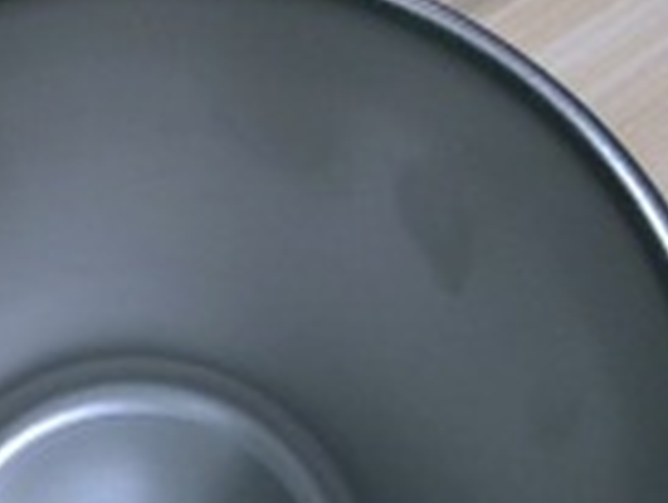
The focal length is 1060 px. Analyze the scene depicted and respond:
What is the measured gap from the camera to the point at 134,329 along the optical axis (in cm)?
11.6

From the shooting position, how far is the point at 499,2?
9.73 inches

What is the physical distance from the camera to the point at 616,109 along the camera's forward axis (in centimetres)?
23.8

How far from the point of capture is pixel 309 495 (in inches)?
4.64

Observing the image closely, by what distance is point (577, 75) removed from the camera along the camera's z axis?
9.47 inches

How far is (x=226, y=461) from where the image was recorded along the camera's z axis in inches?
4.68

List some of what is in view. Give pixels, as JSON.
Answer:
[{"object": "steel cup", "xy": [182, 451]}]
